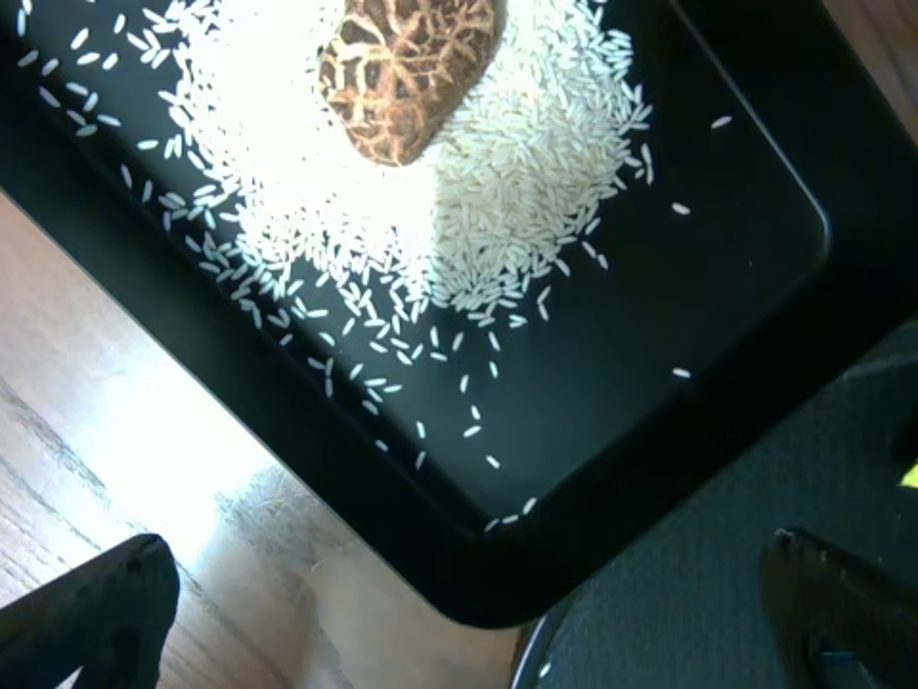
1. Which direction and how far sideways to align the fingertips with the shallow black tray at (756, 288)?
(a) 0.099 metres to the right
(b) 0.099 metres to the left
a
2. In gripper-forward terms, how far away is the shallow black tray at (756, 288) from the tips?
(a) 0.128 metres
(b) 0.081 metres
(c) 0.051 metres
a
